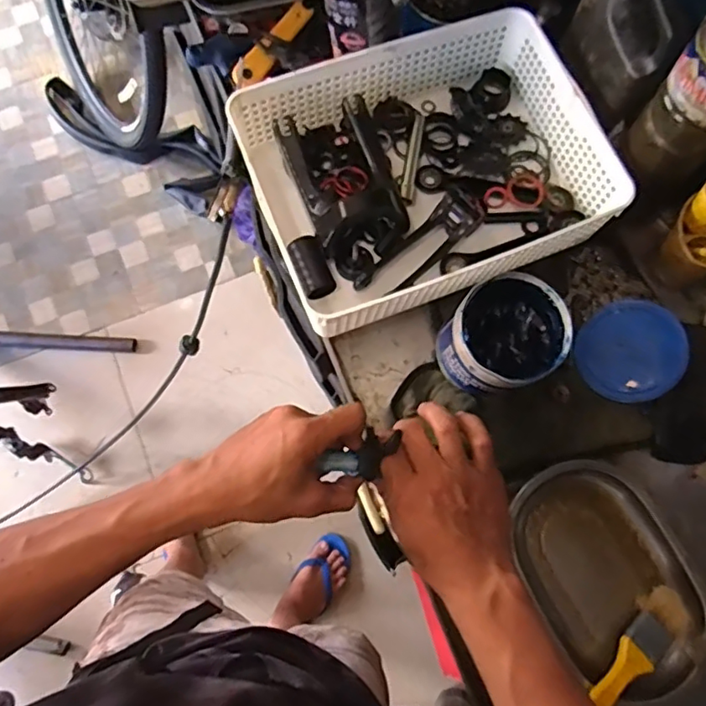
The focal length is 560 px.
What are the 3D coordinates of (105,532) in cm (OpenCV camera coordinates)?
(-16.8, 12.1, 38.1)

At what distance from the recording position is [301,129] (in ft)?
1.981

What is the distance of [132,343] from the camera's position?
4.749ft

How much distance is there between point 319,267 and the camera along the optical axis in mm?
548

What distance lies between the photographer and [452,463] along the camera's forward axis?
0.422 meters

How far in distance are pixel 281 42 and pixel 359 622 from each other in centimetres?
119.5

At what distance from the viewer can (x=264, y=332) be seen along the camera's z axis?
148.3 centimetres

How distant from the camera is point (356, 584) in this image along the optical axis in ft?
4.372

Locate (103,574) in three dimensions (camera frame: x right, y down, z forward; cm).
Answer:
(-17.3, 15.4, 38.9)

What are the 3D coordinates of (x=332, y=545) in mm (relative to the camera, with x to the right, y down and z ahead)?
(-48, 453, 1320)

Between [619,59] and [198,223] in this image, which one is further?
[198,223]

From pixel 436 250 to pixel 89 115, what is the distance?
4.719ft

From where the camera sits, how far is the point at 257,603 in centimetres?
130.4

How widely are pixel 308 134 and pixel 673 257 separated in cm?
39.3

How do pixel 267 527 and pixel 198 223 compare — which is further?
pixel 198 223

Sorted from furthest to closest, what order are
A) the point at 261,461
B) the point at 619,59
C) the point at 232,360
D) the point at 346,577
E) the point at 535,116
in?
1. the point at 232,360
2. the point at 346,577
3. the point at 535,116
4. the point at 619,59
5. the point at 261,461

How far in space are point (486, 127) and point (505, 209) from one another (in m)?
0.096

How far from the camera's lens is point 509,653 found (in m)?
0.373

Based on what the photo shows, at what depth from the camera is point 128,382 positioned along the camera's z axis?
1445 mm

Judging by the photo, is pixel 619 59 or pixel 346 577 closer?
pixel 619 59

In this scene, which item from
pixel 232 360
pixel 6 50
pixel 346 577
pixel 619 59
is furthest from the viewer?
pixel 6 50

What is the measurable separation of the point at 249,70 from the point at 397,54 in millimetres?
169

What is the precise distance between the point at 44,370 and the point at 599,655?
4.587 ft
